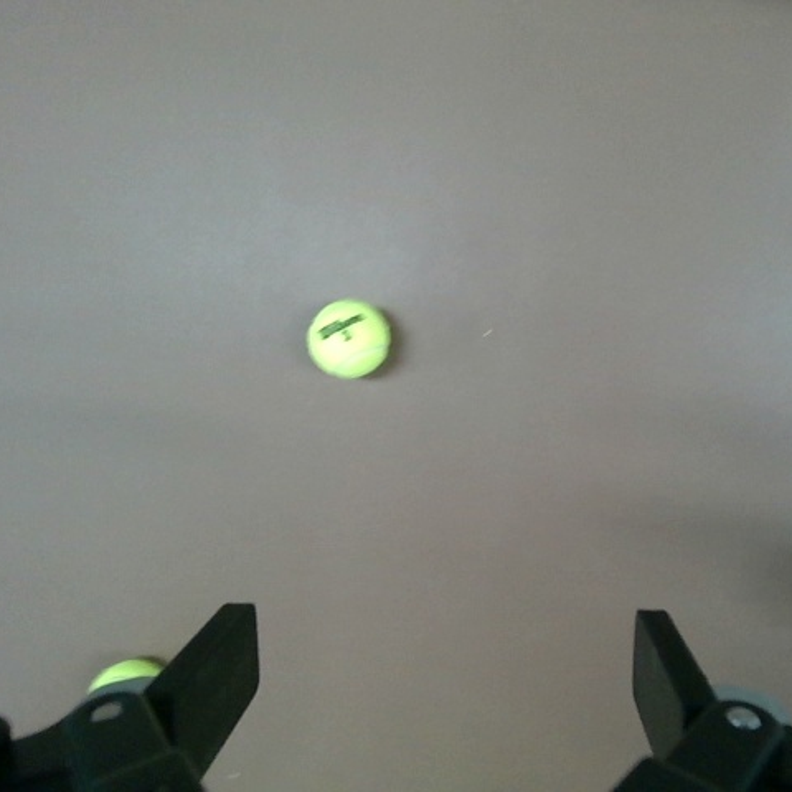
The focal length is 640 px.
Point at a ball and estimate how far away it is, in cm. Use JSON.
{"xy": [347, 337], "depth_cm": 53.6}
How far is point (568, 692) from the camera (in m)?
0.62
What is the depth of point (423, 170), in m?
0.58
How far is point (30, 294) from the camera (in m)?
0.61
